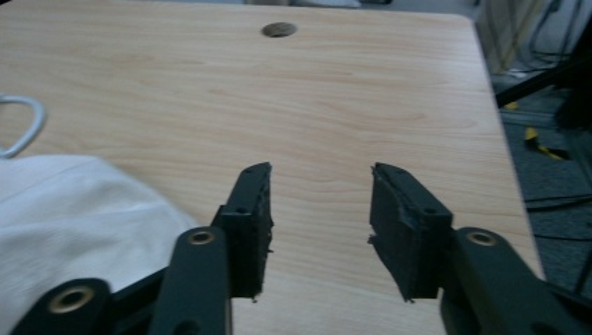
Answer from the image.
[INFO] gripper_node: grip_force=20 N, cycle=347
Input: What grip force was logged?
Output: The logged grip force was 20 N.
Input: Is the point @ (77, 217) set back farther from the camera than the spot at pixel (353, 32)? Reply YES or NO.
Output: NO
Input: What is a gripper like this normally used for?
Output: Grasping and moving objects
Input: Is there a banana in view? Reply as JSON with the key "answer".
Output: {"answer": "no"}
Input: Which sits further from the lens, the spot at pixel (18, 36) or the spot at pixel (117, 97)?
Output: That's the spot at pixel (18, 36).
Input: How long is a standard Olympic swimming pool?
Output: A standard Olympic swimming pool is 50 metres long.
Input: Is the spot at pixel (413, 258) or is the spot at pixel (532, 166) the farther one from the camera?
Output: That's the spot at pixel (532, 166).
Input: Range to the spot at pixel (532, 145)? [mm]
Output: Roughly 1165mm from the viewpoint.
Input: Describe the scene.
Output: A black two-fingered gripper is open above a light wood-grain tabletop with a round hole near its far edge. White fabric and a pale loop lie on the left. To the right of the table, dark cables and a black and yellow item can be seen near a grey floor.
